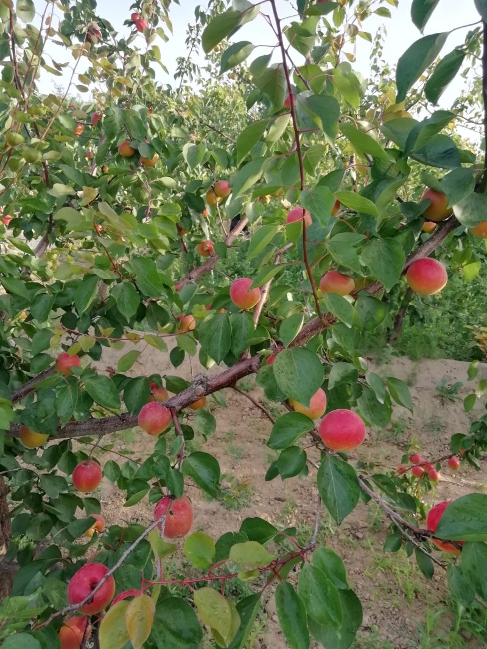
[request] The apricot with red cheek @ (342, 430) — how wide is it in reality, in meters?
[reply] 0.046
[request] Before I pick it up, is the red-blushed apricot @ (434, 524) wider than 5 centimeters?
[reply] No.
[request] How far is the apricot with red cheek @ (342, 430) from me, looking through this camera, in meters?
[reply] 0.555
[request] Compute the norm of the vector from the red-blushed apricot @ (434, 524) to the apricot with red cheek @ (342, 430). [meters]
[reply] 0.150
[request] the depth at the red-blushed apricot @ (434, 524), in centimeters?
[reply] 58.5
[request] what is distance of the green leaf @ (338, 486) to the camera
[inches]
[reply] 18.9
